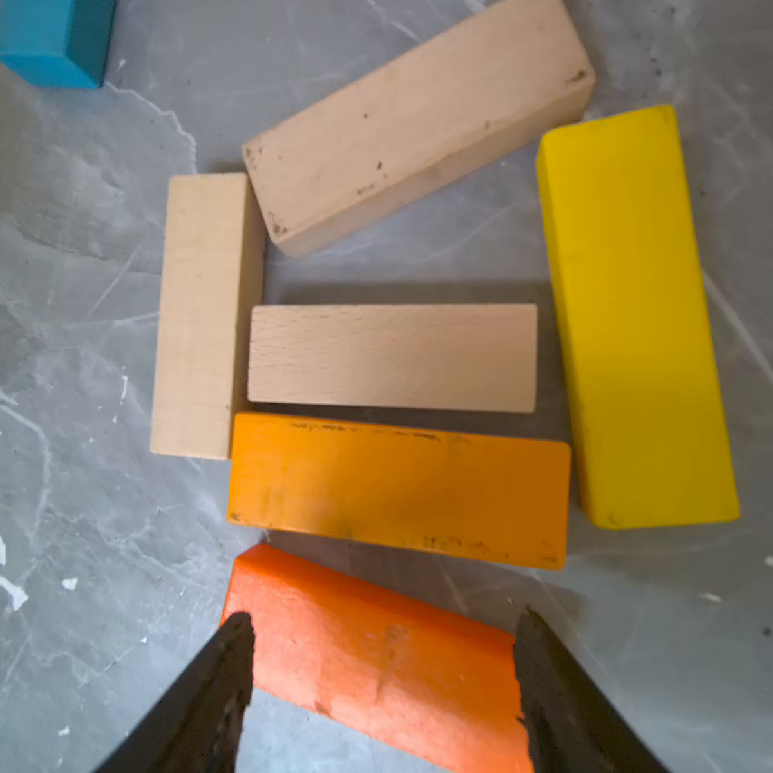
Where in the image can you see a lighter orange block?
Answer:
400,491
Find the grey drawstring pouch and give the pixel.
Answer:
There isn't a grey drawstring pouch in this view.
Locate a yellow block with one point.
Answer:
632,315
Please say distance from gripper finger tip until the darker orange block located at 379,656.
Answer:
I'd put it at 0.7 in.
